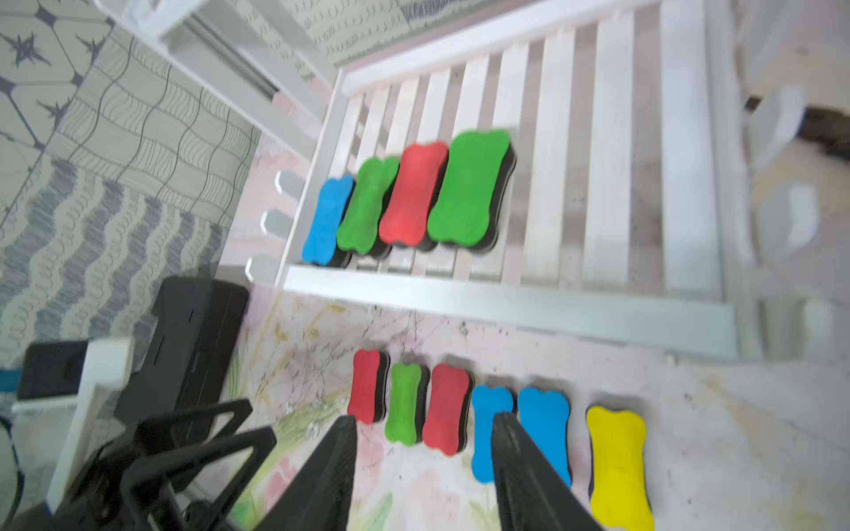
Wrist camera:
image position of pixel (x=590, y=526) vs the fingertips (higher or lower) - Lower.
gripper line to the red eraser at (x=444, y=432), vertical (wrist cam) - 168 mm down.
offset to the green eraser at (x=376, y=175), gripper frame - 35 mm to the left, 41 mm up and 160 mm forward.
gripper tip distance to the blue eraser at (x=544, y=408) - 188 mm.
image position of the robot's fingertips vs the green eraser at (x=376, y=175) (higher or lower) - Lower.
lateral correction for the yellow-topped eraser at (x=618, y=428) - Right.
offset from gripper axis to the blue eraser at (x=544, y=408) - 99 mm to the right and 120 mm down.
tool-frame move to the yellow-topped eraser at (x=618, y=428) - 142 mm to the right, 110 mm down and 80 mm forward.
